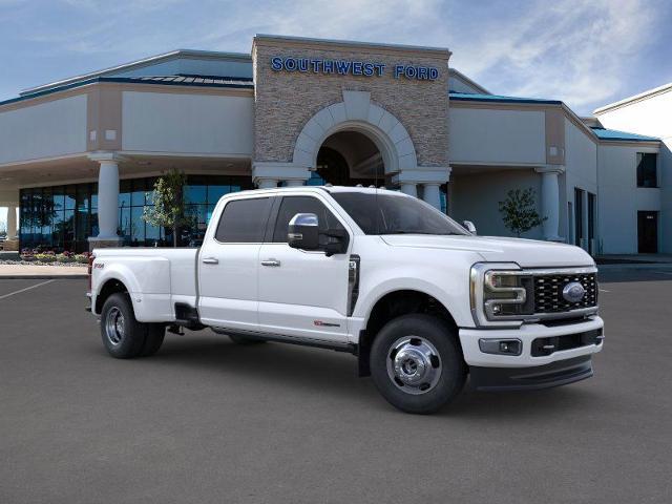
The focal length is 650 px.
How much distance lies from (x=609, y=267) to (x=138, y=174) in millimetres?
25112

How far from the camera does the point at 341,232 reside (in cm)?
615

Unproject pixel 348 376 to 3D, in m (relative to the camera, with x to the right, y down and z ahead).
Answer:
(0.14, 1.40, 7.28)

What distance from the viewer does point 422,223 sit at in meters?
6.94

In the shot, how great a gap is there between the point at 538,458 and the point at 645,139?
45404 millimetres

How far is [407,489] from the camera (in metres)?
3.89

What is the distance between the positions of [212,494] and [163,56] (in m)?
40.2

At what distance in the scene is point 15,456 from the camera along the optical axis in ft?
14.8

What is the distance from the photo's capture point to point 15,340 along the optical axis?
9617mm

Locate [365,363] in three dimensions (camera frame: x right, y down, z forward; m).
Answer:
(0.28, 1.05, 6.09)

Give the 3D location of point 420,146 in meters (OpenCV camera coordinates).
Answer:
(3.85, -4.81, 29.39)

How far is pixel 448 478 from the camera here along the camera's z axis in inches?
161

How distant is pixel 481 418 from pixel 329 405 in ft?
4.51

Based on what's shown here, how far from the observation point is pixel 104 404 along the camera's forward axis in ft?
19.4

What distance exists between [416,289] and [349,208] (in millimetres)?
1402

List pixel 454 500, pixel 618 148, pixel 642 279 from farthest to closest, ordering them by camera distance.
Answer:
pixel 618 148, pixel 642 279, pixel 454 500

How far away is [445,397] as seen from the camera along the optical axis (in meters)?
5.43

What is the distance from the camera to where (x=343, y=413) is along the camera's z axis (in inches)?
224

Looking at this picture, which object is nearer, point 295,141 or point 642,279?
point 642,279

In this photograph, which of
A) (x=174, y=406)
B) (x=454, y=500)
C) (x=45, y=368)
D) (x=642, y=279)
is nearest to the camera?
(x=454, y=500)

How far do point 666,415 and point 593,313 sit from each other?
1.05 meters

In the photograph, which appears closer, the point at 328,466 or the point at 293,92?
the point at 328,466

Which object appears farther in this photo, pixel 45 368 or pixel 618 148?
pixel 618 148
